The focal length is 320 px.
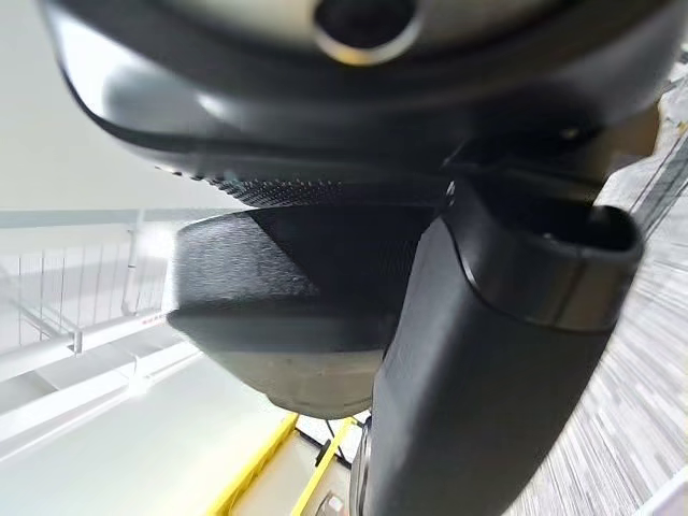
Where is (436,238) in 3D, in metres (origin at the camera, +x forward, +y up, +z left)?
(0.062, 0.006, -0.015)

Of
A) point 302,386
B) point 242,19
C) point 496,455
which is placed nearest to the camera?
point 242,19

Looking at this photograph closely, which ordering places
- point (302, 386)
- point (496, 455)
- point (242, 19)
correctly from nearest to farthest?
point (242, 19), point (496, 455), point (302, 386)

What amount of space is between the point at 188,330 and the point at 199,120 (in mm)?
56

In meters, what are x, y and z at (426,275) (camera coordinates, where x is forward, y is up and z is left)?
(0.065, -0.001, -0.013)

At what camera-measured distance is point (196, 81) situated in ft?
0.160

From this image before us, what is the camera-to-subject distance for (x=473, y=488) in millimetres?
73

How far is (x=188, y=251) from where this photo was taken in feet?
0.286

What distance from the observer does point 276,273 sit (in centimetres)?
7.9

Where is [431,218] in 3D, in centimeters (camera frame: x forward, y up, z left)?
(7.6, 1.2, -1.7)

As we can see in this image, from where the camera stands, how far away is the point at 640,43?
4.2 cm

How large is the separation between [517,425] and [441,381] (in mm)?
18

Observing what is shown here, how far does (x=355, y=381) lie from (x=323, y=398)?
0.061ft

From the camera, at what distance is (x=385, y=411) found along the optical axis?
0.260 ft

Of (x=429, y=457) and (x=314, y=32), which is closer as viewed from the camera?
(x=314, y=32)

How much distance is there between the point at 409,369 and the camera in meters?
0.069

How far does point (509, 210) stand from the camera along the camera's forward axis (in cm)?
5.2

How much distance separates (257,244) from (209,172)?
22 mm

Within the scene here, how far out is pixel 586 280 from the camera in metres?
0.049

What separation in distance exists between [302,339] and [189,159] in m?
0.050

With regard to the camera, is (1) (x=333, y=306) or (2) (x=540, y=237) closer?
(2) (x=540, y=237)

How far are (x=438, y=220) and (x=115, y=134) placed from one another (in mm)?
63

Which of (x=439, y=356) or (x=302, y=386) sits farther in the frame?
(x=302, y=386)
